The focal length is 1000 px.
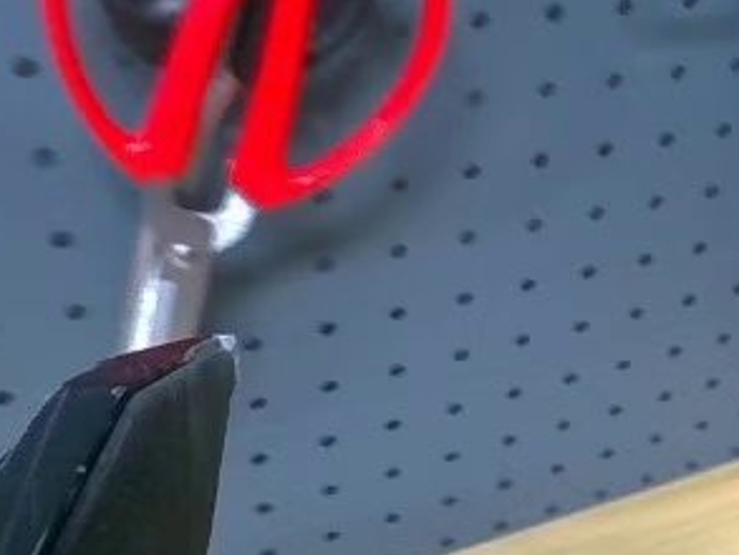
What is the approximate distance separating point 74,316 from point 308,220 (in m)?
0.069

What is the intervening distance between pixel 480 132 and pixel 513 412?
121 mm

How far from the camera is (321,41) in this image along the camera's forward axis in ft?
0.788

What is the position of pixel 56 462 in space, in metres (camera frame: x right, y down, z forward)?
(-0.023, 0.014, 0.076)

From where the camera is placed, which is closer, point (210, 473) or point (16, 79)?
point (210, 473)

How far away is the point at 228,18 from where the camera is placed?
0.731 ft

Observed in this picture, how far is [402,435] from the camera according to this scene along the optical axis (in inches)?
13.99

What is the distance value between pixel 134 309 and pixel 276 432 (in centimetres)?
8.7

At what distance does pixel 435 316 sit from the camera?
330 mm

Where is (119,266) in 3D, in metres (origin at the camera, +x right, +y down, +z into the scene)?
(-0.067, -0.003, 0.280)

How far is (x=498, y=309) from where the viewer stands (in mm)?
338

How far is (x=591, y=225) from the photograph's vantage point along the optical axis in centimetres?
33.1

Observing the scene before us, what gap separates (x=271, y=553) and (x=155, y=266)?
0.153 metres

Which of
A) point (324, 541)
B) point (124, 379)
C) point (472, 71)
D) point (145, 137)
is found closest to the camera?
point (124, 379)

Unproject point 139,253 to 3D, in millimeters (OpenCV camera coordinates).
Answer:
(-56, -6, 254)

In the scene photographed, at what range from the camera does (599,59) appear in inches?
11.61

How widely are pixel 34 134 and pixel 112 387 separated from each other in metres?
0.182

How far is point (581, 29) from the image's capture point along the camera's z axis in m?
0.287

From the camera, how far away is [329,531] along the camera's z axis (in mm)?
370

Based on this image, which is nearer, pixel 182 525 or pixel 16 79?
pixel 182 525

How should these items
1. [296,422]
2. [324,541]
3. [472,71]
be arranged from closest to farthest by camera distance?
1. [472,71]
2. [296,422]
3. [324,541]

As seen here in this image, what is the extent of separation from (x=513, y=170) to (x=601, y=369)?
0.105 m

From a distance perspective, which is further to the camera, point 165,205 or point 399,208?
point 399,208
